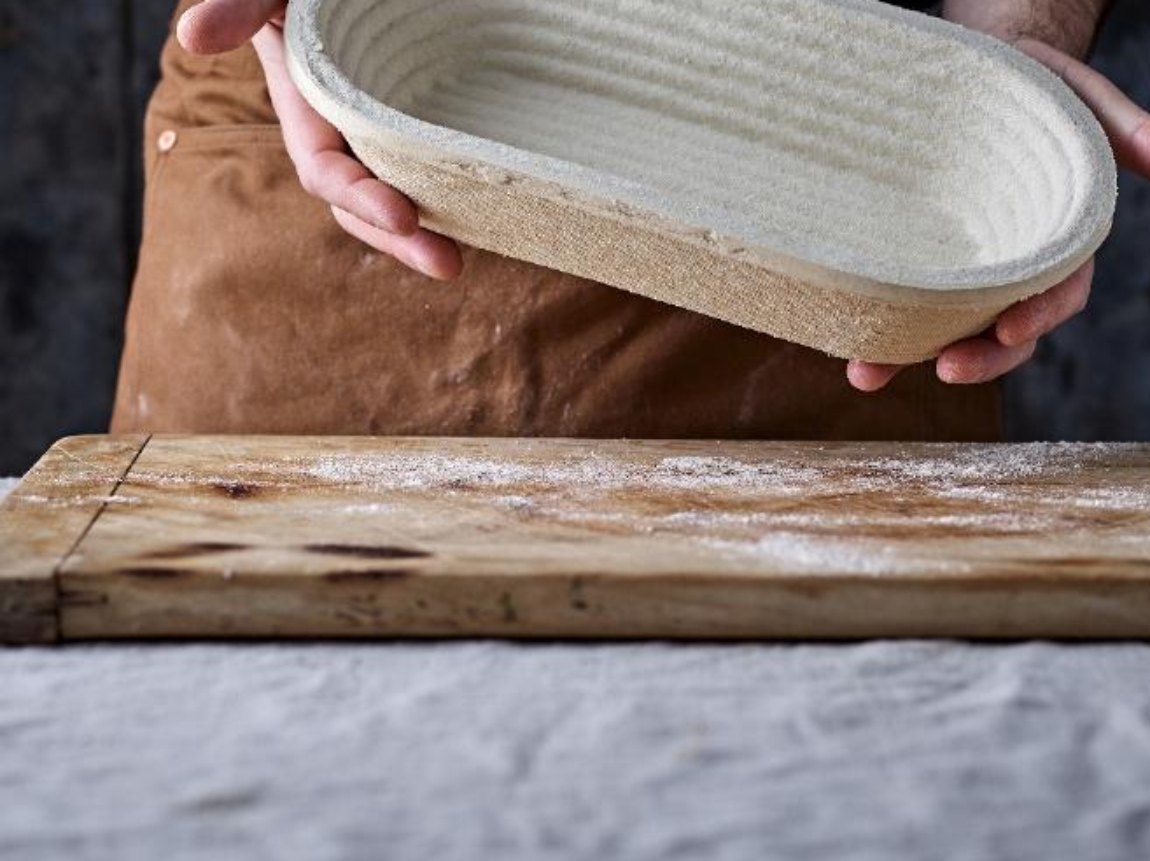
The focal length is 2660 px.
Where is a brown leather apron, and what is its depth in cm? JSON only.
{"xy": [420, 336], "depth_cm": 118.2}
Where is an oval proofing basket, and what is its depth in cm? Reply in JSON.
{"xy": [699, 130], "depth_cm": 117.4}
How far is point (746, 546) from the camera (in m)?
0.961
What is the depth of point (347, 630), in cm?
92.7
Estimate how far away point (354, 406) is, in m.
1.180
